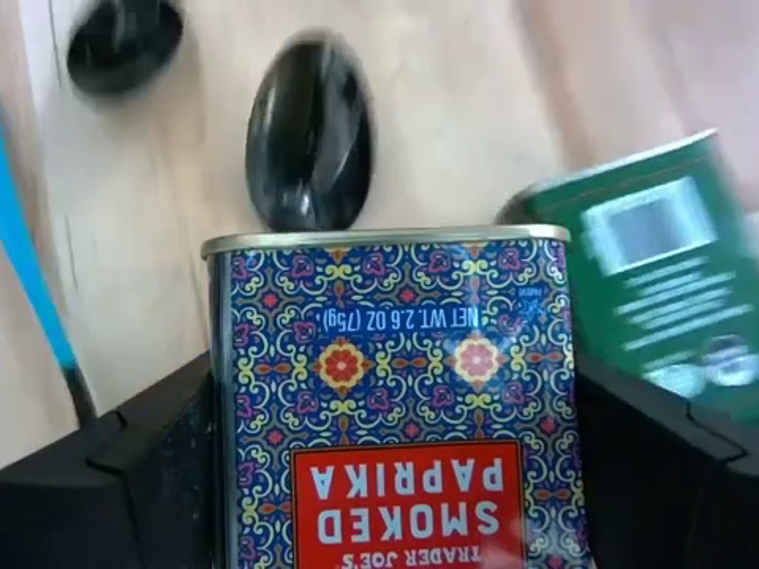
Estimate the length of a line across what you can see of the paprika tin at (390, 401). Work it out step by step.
Physical span ≈ 5.6 cm
Edge pixels: (220, 407), (572, 396)
Apparent span = sqrt((572 - 220)^2 + (407 - 396)^2) = 352 px
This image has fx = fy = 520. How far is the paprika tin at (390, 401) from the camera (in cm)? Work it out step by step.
Distance = focal length * physical span / apparent span = 520 * 5.6 / 352 = 8.3 cm
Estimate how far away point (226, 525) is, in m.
0.080
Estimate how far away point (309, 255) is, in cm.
8.5
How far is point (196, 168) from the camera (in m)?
0.181
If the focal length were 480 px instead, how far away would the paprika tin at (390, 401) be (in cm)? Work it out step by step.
Distance = focal length * physical span / apparent span = 480 * 5.6 / 352 = 7.6 cm
